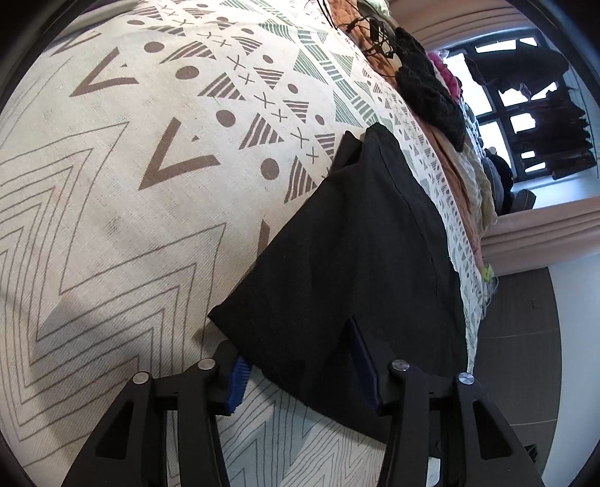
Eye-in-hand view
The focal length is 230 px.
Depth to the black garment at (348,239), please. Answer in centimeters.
15.0

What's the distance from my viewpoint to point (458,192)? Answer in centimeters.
70.1

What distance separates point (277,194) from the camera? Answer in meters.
0.142

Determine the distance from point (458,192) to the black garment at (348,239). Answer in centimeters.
83.3

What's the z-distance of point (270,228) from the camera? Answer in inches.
5.3

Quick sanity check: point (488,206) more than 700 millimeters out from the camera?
yes

